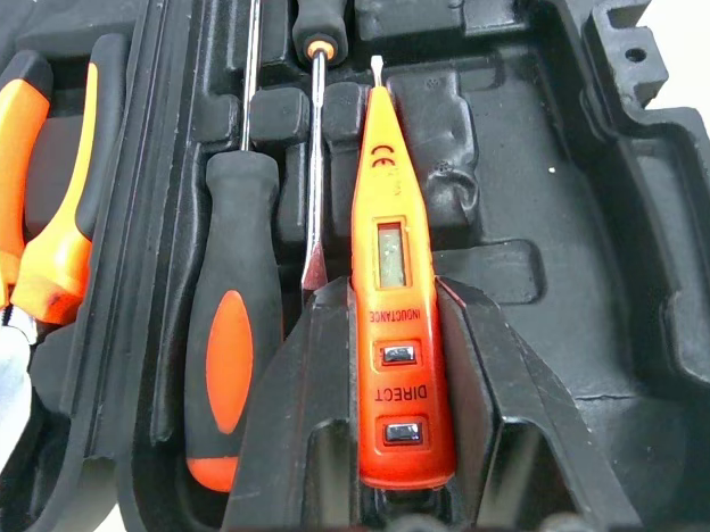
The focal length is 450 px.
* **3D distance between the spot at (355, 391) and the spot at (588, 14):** 13.1 cm
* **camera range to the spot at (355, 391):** 6.4 cm
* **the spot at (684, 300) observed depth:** 9.7 cm
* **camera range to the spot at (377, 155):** 10.7 cm
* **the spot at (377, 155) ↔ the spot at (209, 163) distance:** 4.9 cm
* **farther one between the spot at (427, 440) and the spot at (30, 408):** the spot at (30, 408)
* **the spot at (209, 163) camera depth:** 12.5 cm
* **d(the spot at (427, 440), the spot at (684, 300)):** 6.8 cm
